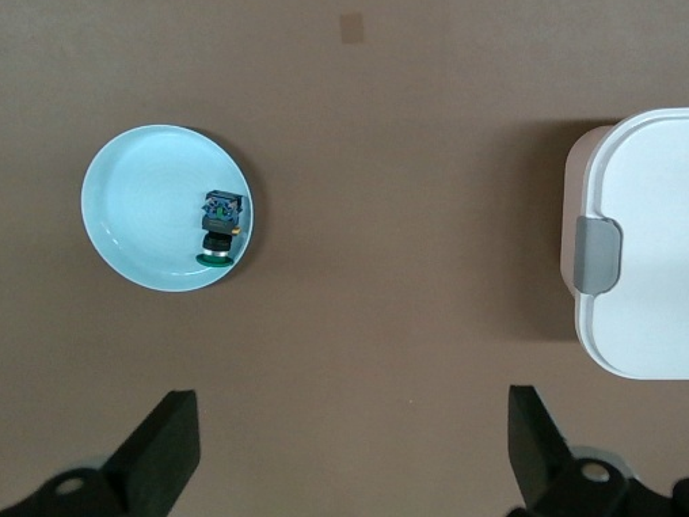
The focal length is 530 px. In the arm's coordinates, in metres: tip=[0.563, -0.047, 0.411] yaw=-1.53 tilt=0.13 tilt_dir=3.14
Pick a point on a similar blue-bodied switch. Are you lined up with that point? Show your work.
Similar blue-bodied switch: at (219, 225)
Going straight down, the gripper lands at: (381, 170)
Gap right in the picture ~ -0.172 m
Gap up in the picture ~ -0.051 m
Picture right, in the arm's axes = (cos(yaw), sin(yaw)) = (cos(-1.53), sin(-1.53)) = (0.041, -0.999)
Picture up, in the arm's axes = (-sin(yaw), cos(yaw)) = (0.999, 0.041)
Move = gap right * picture right + gap up * picture up = -0.172 * (0.041, -0.999) + (-0.051) * (0.999, 0.041) = (-0.058, 0.170) m
Target = tip + move = (0.563, -0.047) + (-0.058, 0.170) = (0.505, 0.123) m
Length of the move = sqrt((-0.058)**2 + 0.170**2) = 0.180 m
Lined up (within 0.02 m)? 0.180 >= 0.02, so no
